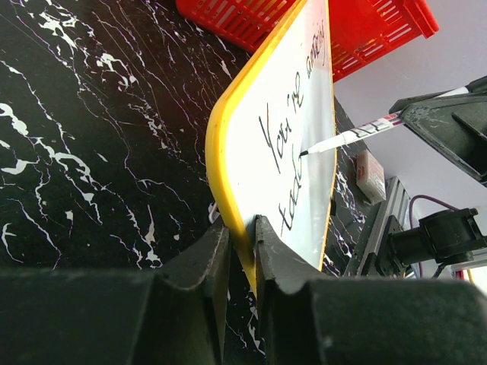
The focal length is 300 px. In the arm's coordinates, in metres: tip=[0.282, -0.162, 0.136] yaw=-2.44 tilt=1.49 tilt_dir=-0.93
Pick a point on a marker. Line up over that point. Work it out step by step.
Marker: pixel (391, 121)
Going straight down, the gripper lands at: (240, 223)
Offset right in the picture ≈ 0.101 m
Offset up in the picture ≈ 0.101 m
Picture right, in the arm's axes = (cos(yaw), sin(yaw)) = (cos(-2.44), sin(-2.44)) = (-0.764, -0.645)
Picture up, in the arm's axes = (-sin(yaw), cos(yaw)) = (0.645, -0.764)
Move = offset right × picture right + offset up × picture up = 0.101 × (-0.764, -0.645) + 0.101 × (0.645, -0.764) = (-0.012, -0.142) m
Target = tip + move = (0.282, -0.162) + (-0.012, -0.142) = (0.270, -0.304) m
Length of the move = √((-0.012)² + (-0.142)²) = 0.143 m
Lined up before the move (within 0.02 m)? 0.143 ≥ 0.02, so no
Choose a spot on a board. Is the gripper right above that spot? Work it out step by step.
Board: pixel (275, 112)
Going straight down, the gripper lands at: (240, 223)
Offset right in the picture ≈ 0.003 m
Offset up in the picture ≈ 0.064 m
Picture right, in the arm's axes = (cos(yaw), sin(yaw)) = (cos(-2.44), sin(-2.44)) = (-0.764, -0.645)
Picture up, in the arm's axes = (-sin(yaw), cos(yaw)) = (0.645, -0.764)
Move = offset right × picture right + offset up × picture up = 0.003 × (-0.764, -0.645) + 0.064 × (0.645, -0.764) = (0.039, -0.051) m
Target = tip + move = (0.282, -0.162) + (0.039, -0.051) = (0.321, -0.213) m
Length of the move = √(0.039² + (-0.051)²) = 0.064 m
Lined up (within 0.02 m)? 0.064 ≥ 0.02, so no
